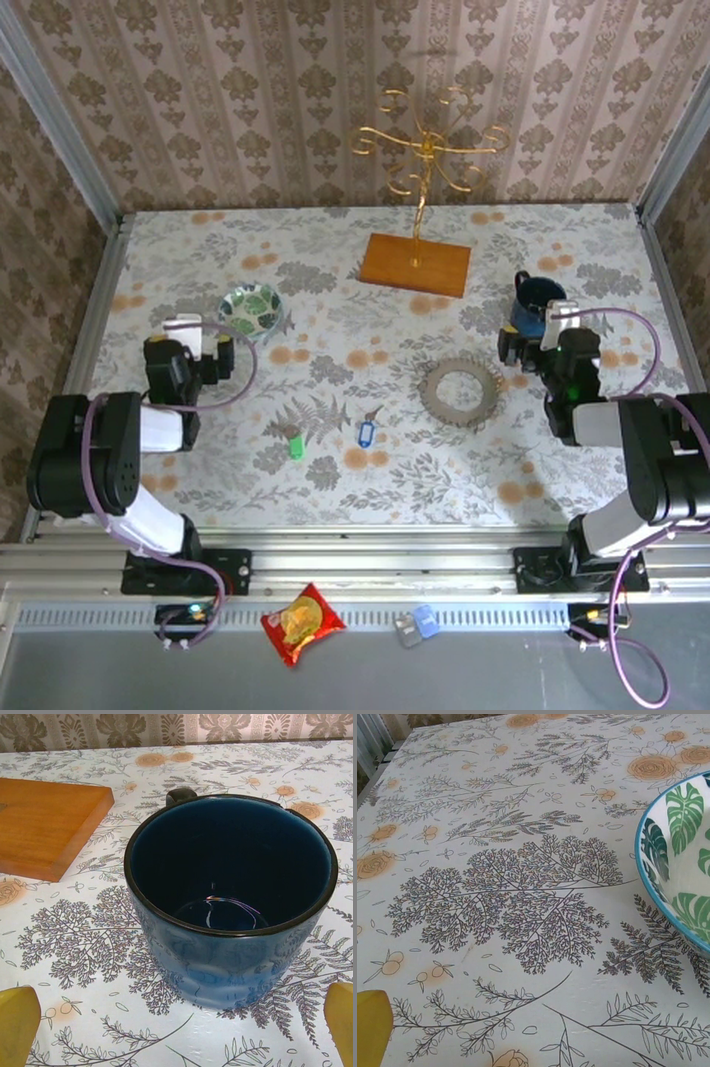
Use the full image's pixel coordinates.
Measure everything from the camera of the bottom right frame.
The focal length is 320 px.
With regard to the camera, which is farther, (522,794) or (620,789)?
(522,794)

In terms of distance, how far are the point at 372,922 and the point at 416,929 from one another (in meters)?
0.035

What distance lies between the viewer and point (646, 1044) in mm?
139

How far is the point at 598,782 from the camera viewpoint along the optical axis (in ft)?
0.878

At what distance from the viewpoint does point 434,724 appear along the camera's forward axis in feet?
1.411

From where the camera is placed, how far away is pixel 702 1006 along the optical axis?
0.472 ft

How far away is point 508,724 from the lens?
37.5 cm

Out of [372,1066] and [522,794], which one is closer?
[372,1066]

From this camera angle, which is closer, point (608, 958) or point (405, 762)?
point (608, 958)

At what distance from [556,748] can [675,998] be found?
260mm

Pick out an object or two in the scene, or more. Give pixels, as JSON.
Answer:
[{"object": "leaf-patterned bowl", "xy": [666, 893]}]

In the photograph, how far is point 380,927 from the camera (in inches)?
8.31

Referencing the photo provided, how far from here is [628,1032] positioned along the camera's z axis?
0.470ft

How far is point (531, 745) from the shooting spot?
0.331m

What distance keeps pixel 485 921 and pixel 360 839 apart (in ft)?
0.515

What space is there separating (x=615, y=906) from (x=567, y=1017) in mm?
69

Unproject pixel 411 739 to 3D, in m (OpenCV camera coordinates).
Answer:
(-0.153, -0.189, 0.400)

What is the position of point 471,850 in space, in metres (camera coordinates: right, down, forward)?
(-0.047, -0.030, 0.243)
